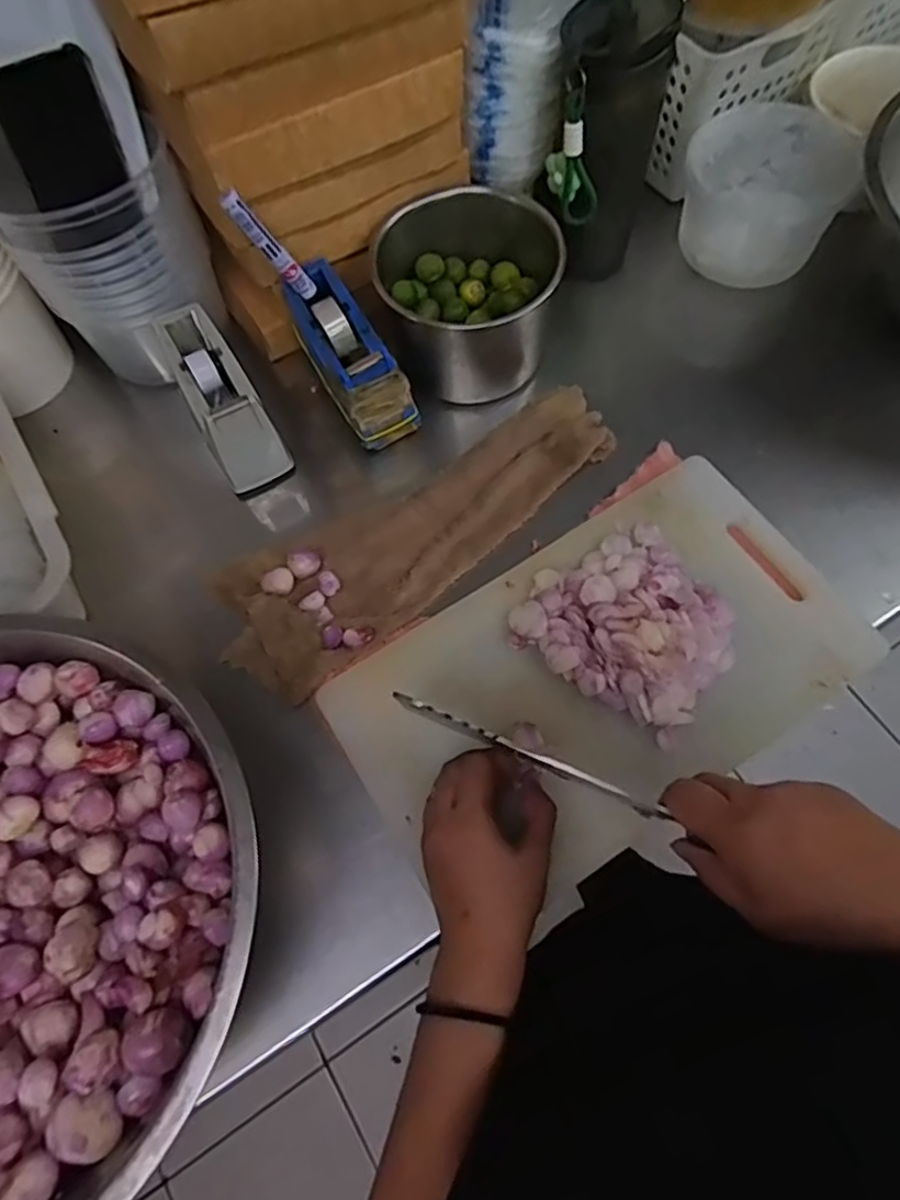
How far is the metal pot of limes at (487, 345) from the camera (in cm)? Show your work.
Opposite edges: (468, 186), (468, 406)
Actual span: about 19.6 cm
Apparent span = 406 - 186 = 220 px
Focal length: about 660 px
Depth = focal length * actual span / apparent span = 660 * 19.6 / 220 = 58.8 cm
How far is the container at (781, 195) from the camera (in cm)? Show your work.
Opposite edges: (770, 101), (770, 286)
Actual span: about 17.3 cm
Apparent span = 286 - 101 = 185 px
Depth = focal length * actual span / apparent span = 660 * 17.3 / 185 = 61.7 cm
